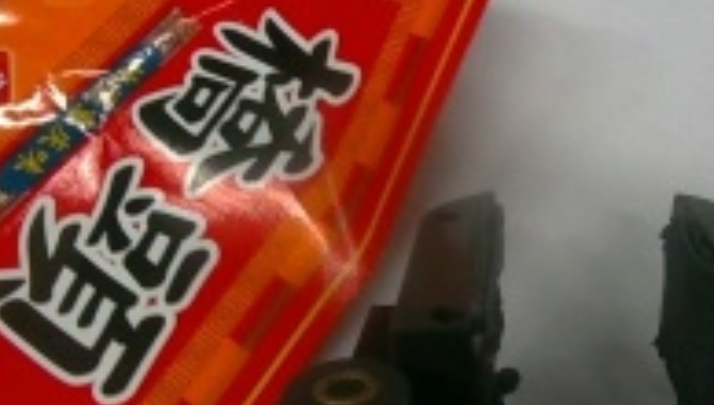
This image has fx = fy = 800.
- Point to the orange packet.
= (1,196)
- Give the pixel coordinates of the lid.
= no lid in view
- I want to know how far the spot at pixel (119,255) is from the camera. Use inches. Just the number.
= 5.0
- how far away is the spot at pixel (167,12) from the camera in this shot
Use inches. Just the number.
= 5.8
